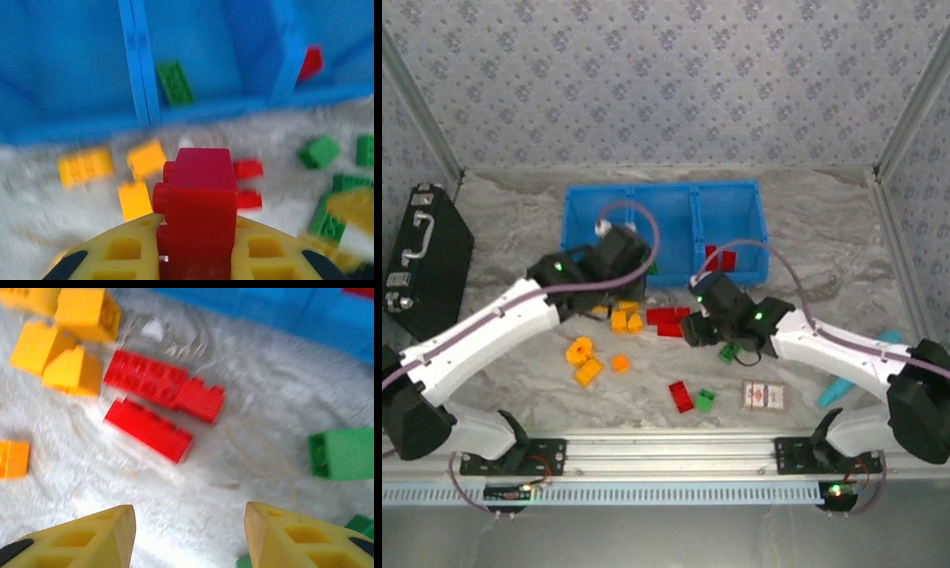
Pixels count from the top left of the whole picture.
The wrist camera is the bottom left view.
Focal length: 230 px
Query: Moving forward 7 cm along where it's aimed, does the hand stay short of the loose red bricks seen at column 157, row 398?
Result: Yes.
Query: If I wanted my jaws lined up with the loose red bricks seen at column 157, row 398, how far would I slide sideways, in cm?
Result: 2.3 cm to the left.
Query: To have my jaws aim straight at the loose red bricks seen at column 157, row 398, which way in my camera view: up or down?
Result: Up.
